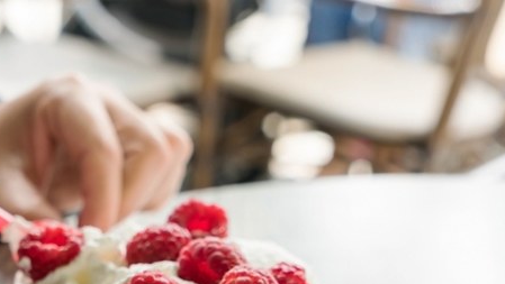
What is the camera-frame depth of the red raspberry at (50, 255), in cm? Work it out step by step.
Edge pixels: (16, 250), (81, 250)
True size parallel to the image plane ≈ 2.2 cm
Size in the image = 81 - 16 = 65 px
Focal length ≈ 1320 px
Distance = focal length * true size / size in the image = 1320 * 2.2 / 65 = 44.7 cm
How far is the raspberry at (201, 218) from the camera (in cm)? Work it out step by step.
Edge pixels: (167, 218), (228, 232)
True size parallel to the image plane ≈ 2.2 cm
Size in the image = sqrt((228 - 167)^2 + (232 - 218)^2) = 63 px
Distance = focal length * true size / size in the image = 1320 * 2.2 / 63 = 46.1 cm
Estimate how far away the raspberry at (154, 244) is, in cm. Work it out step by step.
Edge pixels: (125, 245), (191, 239)
True size parallel to the image plane ≈ 2.2 cm
Size in the image = sqrt((191 - 125)^2 + (245 - 239)^2) = 66 px
Distance = focal length * true size / size in the image = 1320 * 2.2 / 66 = 44.0 cm
